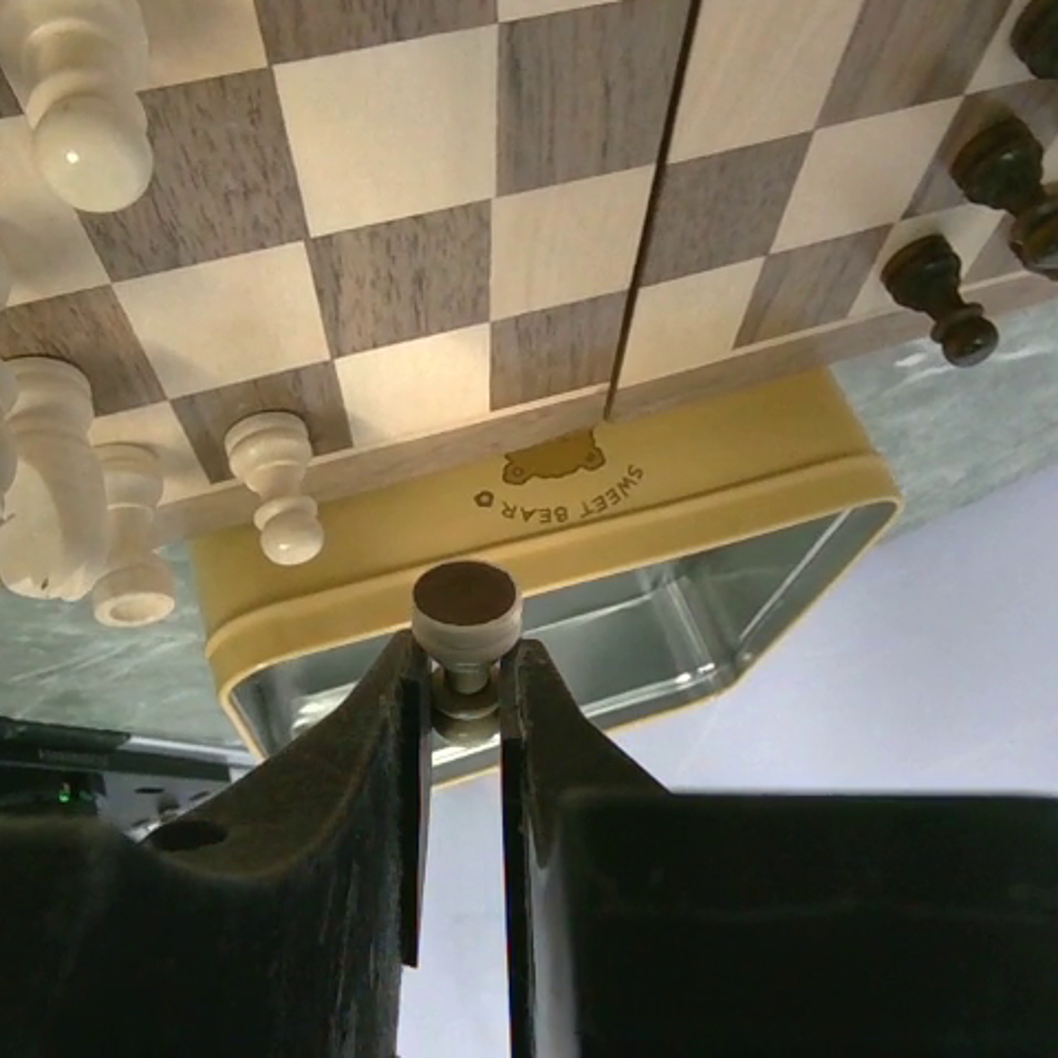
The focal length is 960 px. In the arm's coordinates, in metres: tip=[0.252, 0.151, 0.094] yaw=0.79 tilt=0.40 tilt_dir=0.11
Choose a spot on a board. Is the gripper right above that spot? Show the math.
Board: at (516, 219)
Where the gripper would land: (377, 344)
Gap right in the picture ≈ 0.027 m
Gap up in the picture ≈ 0.023 m
Picture right, in the arm's axes = (cos(yaw), sin(yaw)) = (cos(0.79), sin(0.79)) = (0.704, 0.710)
Picture up, in the arm's axes = (-sin(yaw), cos(yaw)) = (-0.710, 0.704)
Move = gap right * picture right + gap up * picture up = 0.027 * (0.704, 0.710) + 0.023 * (-0.710, 0.704) = (0.003, 0.035) m
Target = tip + move = (0.252, 0.151) + (0.003, 0.035) = (0.255, 0.186) m
Length of the move = sqrt(0.003^2 + 0.035^2) = 0.035 m
Lined up (within 0.02 m)? 0.035 >= 0.02, so no
